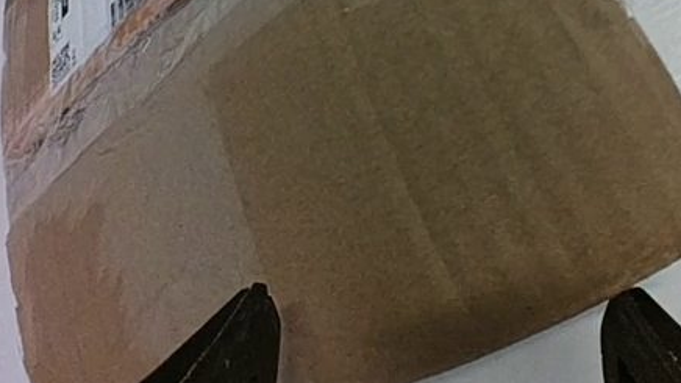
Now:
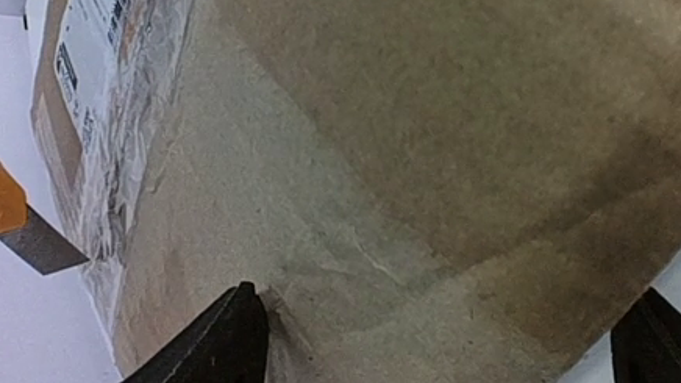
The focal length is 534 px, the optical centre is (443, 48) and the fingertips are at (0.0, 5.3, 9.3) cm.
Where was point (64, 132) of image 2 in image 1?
[37, 40]
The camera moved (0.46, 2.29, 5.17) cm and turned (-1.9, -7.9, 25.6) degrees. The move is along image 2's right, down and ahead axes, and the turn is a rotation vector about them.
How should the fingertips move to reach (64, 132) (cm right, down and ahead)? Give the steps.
In image 1: (37, 40)
Lens distortion: too large to triangulate
Depth ≈ 17.6 cm
Right of the camera ≈ -15.3 cm
Down from the camera ≈ 3.4 cm
From the fingertips = (right, down, depth) - fingertips = (-15.3, 3.4, 17.6) - (0.0, 5.3, 9.3) = (-15.3, -1.9, 8.3) cm
Between the fingers? no
